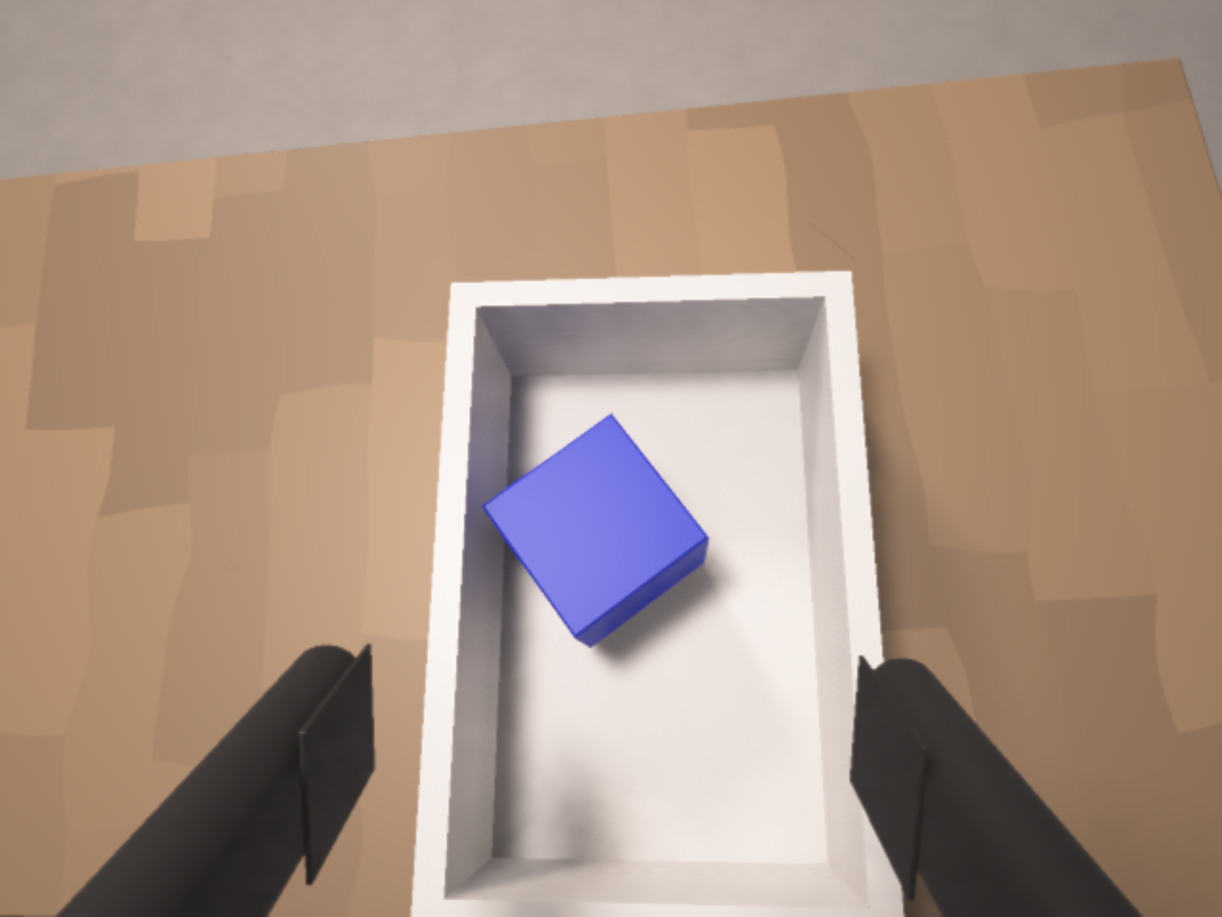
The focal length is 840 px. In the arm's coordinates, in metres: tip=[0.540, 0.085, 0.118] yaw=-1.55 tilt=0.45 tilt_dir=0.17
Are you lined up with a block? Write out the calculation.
Block: at (598, 532)
Spot straight below the gripper: (642, 705)
Offset right in the picture: about -0.009 m
Offset up in the picture: about 0.041 m
Picture right, in the arm's axes = (cos(yaw), sin(yaw)) = (cos(-1.55), sin(-1.55)) = (0.021, -1.000)
Picture up, in the arm's axes = (-sin(yaw), cos(yaw)) = (1.000, 0.021)
Move = offset right * picture right + offset up * picture up = -0.009 * (0.021, -1.000) + 0.041 * (1.000, 0.021) = (0.041, 0.010) m
New position = tip + move = (0.540, 0.085) + (0.041, 0.010) = (0.581, 0.095) m
Distance to move = sqrt(0.041^2 + 0.010^2) = 0.042 m
Lined up (within 0.02 m)? 0.042 >= 0.02, so no
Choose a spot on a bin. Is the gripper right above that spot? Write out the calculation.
Bin: at (703, 677)
Spot straight below the gripper: (642, 705)
Offset right in the picture: about 0.017 m
Offset up in the picture: about 0.009 m
Picture right, in the arm's axes = (cos(yaw), sin(yaw)) = (cos(-1.55), sin(-1.55)) = (0.021, -1.000)
Picture up, in the arm's axes = (-sin(yaw), cos(yaw)) = (1.000, 0.021)
Move = offset right * picture right + offset up * picture up = 0.017 * (0.021, -1.000) + 0.009 * (1.000, 0.021) = (0.009, -0.017) m
New position = tip + move = (0.540, 0.085) + (0.009, -0.017) = (0.549, 0.068) m
Distance to move = sqrt(0.009^2 + (-0.017)^2) = 0.019 m
Lined up (within 0.02 m)? 0.019 < 0.02, so yes
